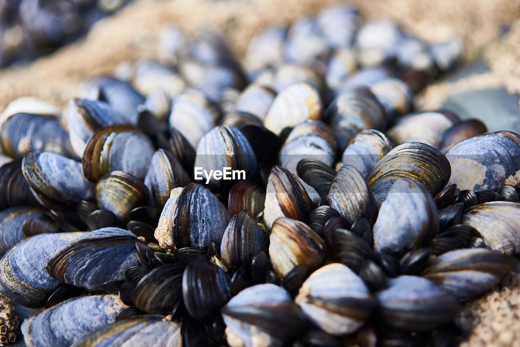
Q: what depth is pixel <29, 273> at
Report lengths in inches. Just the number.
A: 5.7
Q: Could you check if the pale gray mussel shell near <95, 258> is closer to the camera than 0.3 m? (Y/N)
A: Y
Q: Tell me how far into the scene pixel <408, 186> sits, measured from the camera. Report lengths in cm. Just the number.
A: 12.6
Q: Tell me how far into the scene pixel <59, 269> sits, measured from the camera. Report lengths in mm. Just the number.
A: 139
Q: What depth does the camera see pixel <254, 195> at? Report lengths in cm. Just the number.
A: 15.8
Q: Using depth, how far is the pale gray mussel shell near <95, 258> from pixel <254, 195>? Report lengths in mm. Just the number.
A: 67
